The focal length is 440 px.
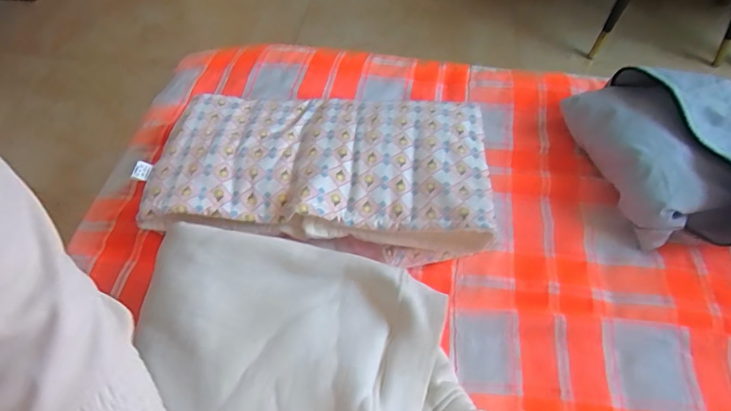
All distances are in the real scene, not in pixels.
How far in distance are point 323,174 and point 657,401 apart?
0.415 metres

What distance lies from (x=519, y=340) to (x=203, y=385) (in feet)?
1.046

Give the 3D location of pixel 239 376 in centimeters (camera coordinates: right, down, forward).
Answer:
(-11.1, 15.0, 38.5)

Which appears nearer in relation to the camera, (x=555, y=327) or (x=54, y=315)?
(x=54, y=315)

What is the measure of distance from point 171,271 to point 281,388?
0.511ft

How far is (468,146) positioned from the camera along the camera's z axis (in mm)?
533

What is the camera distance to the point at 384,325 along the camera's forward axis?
0.411 m

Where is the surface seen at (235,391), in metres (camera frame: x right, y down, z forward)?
(-0.112, 0.160, 0.377)

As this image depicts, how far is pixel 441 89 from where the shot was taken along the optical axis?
0.696 metres

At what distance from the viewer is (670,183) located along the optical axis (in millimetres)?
504

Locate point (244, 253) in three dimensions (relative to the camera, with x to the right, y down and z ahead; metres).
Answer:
(-0.122, 0.048, 0.439)

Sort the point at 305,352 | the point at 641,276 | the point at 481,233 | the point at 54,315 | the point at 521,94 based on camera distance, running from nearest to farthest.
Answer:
the point at 54,315 < the point at 305,352 < the point at 481,233 < the point at 641,276 < the point at 521,94

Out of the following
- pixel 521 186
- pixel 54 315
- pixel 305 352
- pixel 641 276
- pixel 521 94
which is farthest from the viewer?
pixel 521 94

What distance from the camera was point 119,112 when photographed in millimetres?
1297

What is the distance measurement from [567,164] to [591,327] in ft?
0.753

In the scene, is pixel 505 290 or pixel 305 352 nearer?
pixel 305 352

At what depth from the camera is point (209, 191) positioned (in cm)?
49.9

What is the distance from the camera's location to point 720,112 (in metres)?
0.530

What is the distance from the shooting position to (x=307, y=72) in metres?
0.709

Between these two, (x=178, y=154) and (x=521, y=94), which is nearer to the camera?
(x=178, y=154)

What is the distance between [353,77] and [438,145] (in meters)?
0.236

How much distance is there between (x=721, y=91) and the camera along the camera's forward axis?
554 millimetres

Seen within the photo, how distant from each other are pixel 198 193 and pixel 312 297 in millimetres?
186
